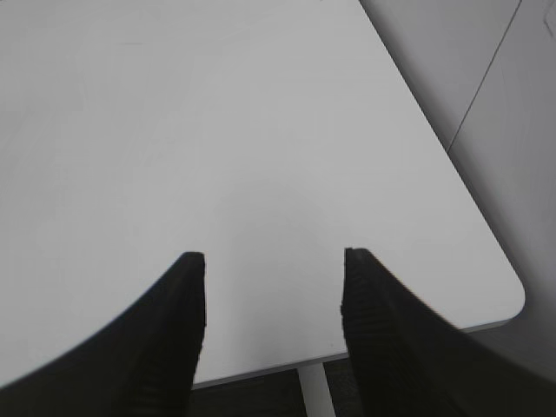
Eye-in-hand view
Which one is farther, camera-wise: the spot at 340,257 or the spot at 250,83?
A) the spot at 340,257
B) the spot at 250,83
B)

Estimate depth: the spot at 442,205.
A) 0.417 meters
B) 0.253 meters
A)

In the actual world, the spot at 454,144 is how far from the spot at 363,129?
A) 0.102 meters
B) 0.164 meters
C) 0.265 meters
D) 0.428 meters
A)

